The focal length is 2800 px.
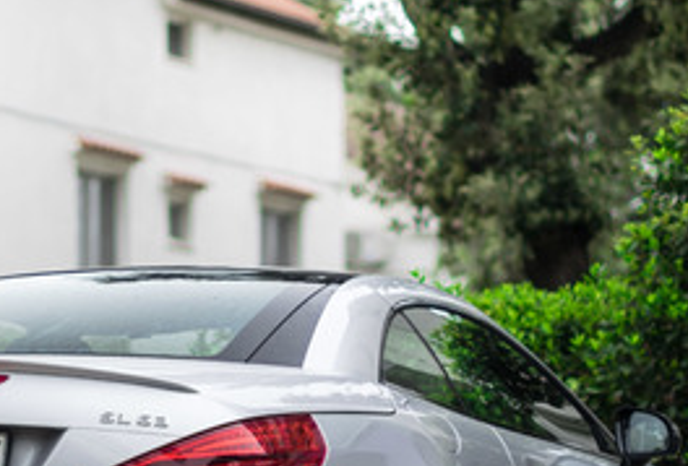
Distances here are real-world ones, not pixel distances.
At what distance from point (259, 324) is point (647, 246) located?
424 centimetres

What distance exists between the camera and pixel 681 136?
11.3 meters

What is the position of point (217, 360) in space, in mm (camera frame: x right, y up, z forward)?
(-325, -328, 7181)

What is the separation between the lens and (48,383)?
22.1ft

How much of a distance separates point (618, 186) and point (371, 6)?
3293 millimetres

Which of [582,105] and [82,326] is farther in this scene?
[582,105]

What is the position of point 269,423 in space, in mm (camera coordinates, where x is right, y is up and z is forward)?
(-180, -461, 6766)

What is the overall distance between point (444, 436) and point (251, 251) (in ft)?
116

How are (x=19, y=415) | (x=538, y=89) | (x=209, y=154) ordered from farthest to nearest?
(x=209, y=154)
(x=538, y=89)
(x=19, y=415)

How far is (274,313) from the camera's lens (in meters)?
7.49

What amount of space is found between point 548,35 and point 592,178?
4.61 ft

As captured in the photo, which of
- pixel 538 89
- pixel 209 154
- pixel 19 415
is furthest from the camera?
pixel 209 154

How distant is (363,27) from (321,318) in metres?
20.3

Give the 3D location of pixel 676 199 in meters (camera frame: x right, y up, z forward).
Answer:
(1.34, 0.14, 11.37)

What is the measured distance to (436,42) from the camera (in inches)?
1012

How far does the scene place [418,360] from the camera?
25.6 ft

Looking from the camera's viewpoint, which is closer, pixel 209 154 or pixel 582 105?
pixel 582 105

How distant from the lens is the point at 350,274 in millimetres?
8026

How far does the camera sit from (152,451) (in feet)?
21.7

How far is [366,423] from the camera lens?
23.3 feet

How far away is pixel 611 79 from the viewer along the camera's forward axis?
26.9 m

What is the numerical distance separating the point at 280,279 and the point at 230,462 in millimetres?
1252
